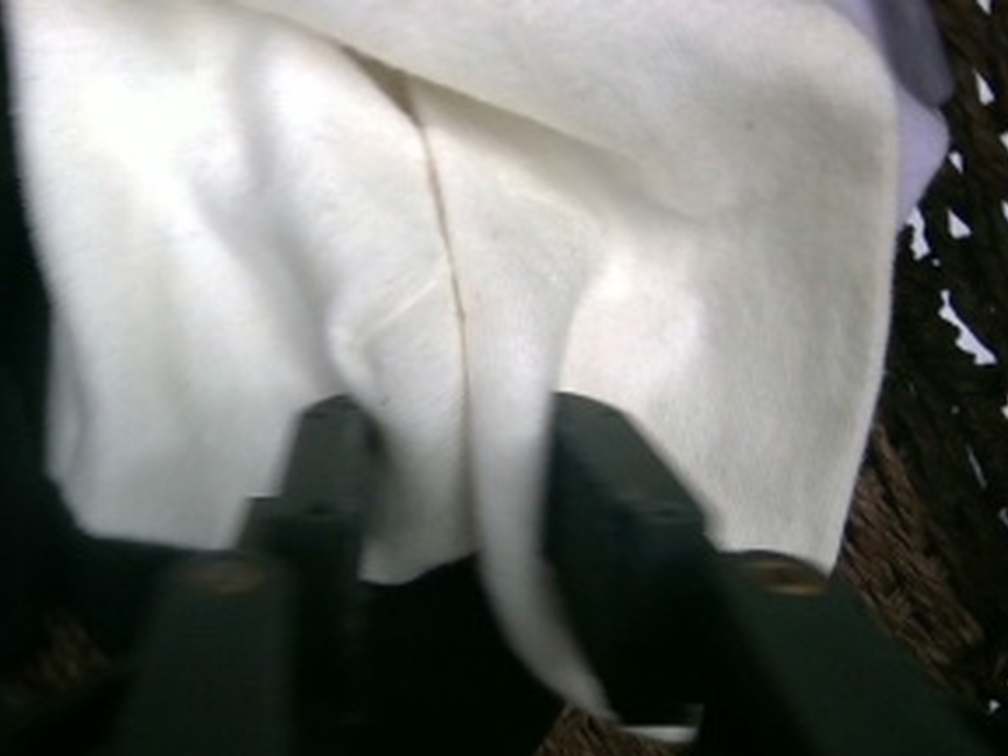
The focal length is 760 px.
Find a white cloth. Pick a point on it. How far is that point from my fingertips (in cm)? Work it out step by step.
Where the fingertips would meet: pixel (457, 463), depth ≈ 11.2 cm
White cloth: pixel (446, 208), depth ≈ 10.1 cm
Ahead = object depth - fingertip depth = 10.1 - 11.2 = -1.1 cm
Right of the fingertips ≈ -0.2 cm
Down from the fingertips ≈ -3.5 cm
Straight-line distance = sqrt(ahead^2 + right^2 + down^2) = sqrt((-1.1)^2 + (-0.2)^2 + (-3.5)^2) = 3.7 cm
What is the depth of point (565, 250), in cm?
10.6
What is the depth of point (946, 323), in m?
0.16
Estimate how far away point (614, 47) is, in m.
0.10
